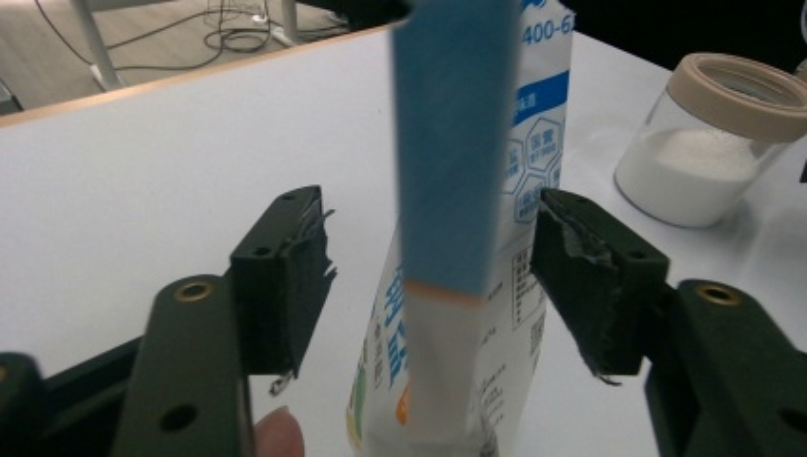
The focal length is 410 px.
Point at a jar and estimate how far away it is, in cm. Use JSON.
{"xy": [728, 119], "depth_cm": 23.3}
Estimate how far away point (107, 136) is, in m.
0.283
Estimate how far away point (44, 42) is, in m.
1.651
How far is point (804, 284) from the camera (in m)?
0.264
